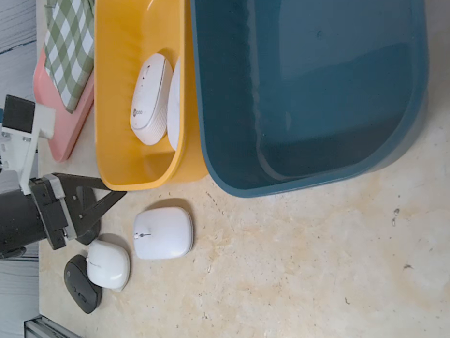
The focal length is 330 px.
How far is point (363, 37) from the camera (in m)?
0.237
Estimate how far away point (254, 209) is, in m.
0.310
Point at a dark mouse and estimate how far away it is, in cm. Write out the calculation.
Position in the image: (85, 291)
Opposite edges: (69, 260), (95, 308)
Span in pixels = sqrt((95 - 69)^2 + (308 - 260)^2) = 55 px
True span: about 8.3 cm
Depth = focal length * true span / span in pixels = 330 * 8.3 / 55 = 49.8 cm
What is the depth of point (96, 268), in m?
0.461
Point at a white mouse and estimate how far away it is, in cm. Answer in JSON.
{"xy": [162, 225], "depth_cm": 38.2}
